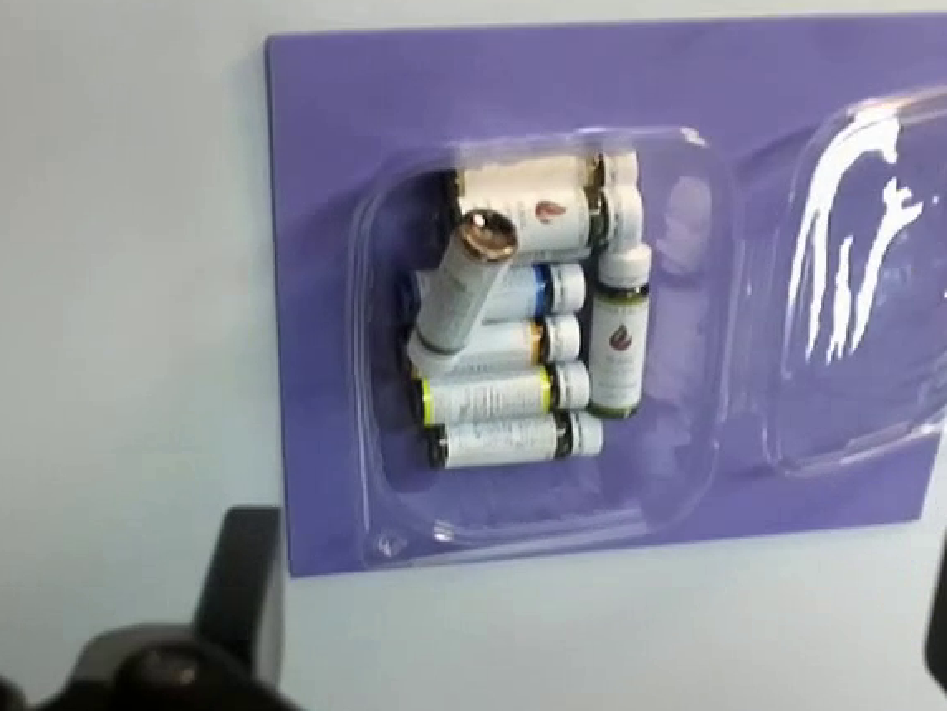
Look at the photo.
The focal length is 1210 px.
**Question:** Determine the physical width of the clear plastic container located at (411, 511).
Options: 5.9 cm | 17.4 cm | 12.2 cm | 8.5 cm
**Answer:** 17.4 cm

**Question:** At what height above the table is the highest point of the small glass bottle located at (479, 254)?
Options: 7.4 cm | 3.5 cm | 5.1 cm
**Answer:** 7.4 cm

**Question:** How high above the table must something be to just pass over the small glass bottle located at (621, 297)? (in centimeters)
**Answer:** 2.3 cm

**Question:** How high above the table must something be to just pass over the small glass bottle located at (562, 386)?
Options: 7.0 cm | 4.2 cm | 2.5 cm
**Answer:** 2.5 cm

